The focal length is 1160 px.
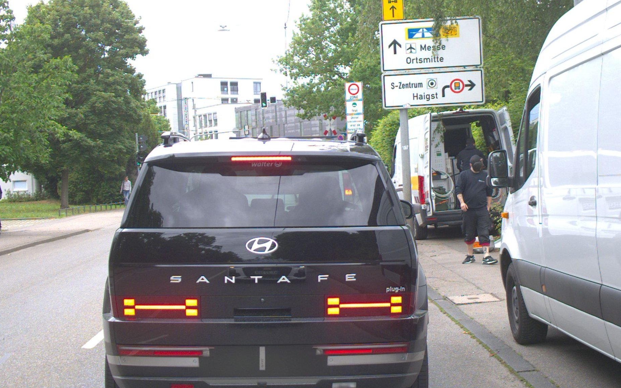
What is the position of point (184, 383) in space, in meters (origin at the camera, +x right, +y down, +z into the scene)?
(-0.65, 0.97, 6.00)

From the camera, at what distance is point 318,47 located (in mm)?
63644

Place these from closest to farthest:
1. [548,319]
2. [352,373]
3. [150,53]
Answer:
[352,373] < [548,319] < [150,53]

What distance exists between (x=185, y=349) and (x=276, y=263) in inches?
25.8

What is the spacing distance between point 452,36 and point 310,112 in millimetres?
43452

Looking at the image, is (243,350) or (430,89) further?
(430,89)

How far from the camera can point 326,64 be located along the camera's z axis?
62.9m

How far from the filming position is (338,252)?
602cm

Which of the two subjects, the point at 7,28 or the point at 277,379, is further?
the point at 7,28

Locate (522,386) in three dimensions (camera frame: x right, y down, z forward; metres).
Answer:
(1.50, 1.36, 8.23)

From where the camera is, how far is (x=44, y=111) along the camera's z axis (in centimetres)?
3540

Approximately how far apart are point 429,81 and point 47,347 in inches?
547

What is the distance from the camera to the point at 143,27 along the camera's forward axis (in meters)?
59.2

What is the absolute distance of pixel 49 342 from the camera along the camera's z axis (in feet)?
34.4

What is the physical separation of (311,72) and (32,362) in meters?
53.7

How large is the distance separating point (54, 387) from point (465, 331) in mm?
4364

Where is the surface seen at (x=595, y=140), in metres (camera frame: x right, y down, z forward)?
(1.73, -0.32, 7.03)

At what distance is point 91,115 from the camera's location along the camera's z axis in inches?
2267

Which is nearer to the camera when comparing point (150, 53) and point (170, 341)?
point (170, 341)

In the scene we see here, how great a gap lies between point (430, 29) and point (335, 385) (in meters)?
17.5

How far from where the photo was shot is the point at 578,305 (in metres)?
7.53

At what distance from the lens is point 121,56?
194ft

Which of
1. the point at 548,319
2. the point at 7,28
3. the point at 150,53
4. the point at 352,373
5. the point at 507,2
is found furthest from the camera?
the point at 150,53
